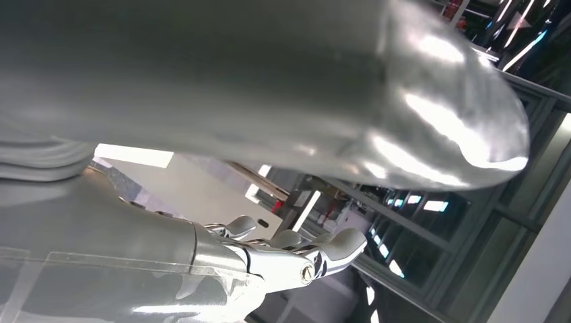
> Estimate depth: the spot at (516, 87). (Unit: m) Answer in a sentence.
The distance from the camera to the spot at (516, 87) comes out to 2.97m.
